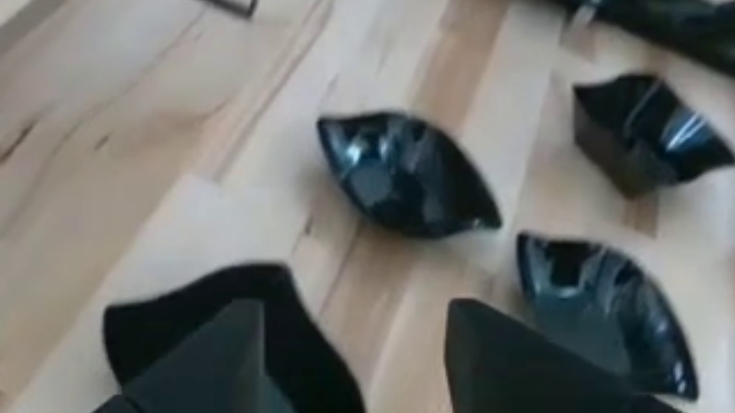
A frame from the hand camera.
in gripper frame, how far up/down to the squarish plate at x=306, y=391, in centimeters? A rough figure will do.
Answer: 12 cm down
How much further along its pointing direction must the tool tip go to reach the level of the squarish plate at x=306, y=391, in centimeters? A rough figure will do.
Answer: 17 cm
